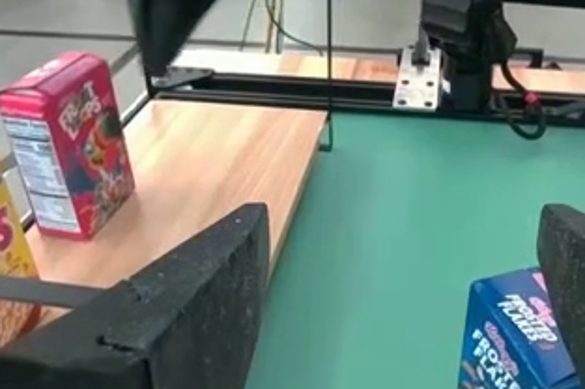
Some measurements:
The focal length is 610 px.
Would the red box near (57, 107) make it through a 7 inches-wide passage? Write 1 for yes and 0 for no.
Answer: 1
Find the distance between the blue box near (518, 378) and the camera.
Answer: About 28.1 centimeters from the camera.
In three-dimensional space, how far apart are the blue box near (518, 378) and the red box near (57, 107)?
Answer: Just about 33.2 centimeters.
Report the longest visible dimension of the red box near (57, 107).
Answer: My estimate is 12.8 centimeters.
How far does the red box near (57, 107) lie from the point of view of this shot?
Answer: That's 40.9 centimeters.
